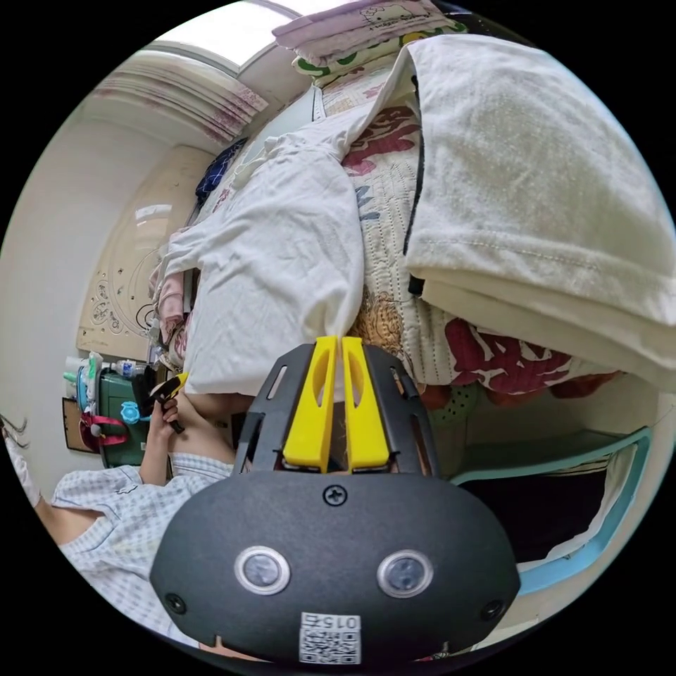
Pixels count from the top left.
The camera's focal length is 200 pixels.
So how far is the surface at x=383, y=173 from the surface at x=310, y=330?
a) 0.348 metres
b) 0.163 metres
a
How far is the surface at x=508, y=310 away from the surface at x=291, y=288?
a) 0.320 metres
b) 0.539 metres
a
I need to know: is the surface at x=291, y=288 over 0.14 metres from the camera?
a) No
b) Yes
b
Determine the additional camera distance of the surface at x=310, y=330 over the surface at x=508, y=310.
a) 0.097 metres
b) 0.187 metres
b
Tell which is farther away: the surface at x=361, y=314 or the surface at x=439, y=345.
a) the surface at x=361, y=314
b) the surface at x=439, y=345
a
